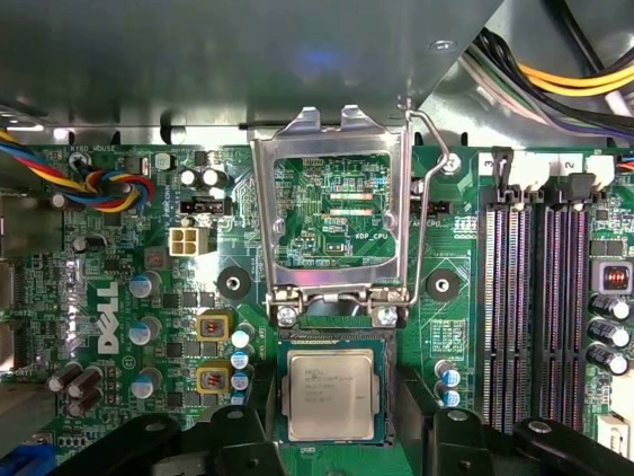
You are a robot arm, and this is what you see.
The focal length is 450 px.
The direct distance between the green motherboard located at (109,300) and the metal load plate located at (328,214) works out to 8.6 centimeters.
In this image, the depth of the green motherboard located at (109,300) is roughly 16.2 centimeters.
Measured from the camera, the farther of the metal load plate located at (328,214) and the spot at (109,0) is the metal load plate located at (328,214).
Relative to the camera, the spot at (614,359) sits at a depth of 14.7 centimeters.
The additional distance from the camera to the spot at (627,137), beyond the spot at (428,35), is 6.3 centimeters.
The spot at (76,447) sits 16.4 centimeters from the camera.
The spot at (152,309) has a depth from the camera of 16.2 centimeters.
